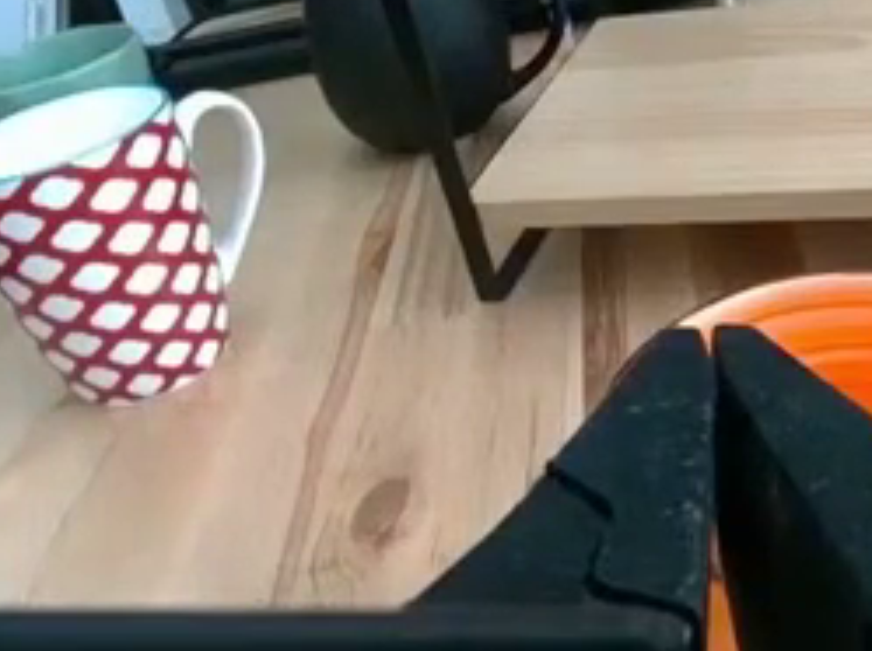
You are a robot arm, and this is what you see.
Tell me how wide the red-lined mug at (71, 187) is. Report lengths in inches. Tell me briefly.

Width-wise, the red-lined mug at (71, 187) comes in at 4.3 inches.

